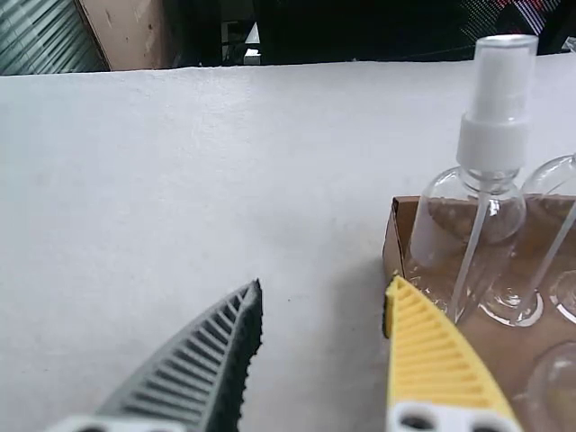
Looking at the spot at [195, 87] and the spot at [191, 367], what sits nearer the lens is the spot at [191, 367].
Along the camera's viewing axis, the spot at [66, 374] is 9 in out.
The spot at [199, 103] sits 15 in from the camera.
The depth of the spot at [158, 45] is 49 in.
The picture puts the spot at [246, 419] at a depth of 8 in.
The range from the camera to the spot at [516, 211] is 7 in.
